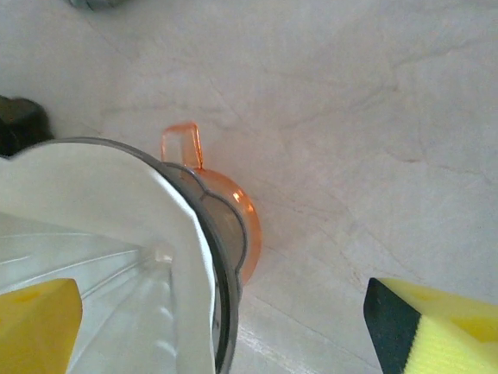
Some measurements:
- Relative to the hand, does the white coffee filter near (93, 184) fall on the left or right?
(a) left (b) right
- a
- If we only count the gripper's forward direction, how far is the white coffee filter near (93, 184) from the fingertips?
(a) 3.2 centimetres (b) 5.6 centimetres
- a
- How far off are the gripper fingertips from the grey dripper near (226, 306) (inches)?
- 0.3 inches
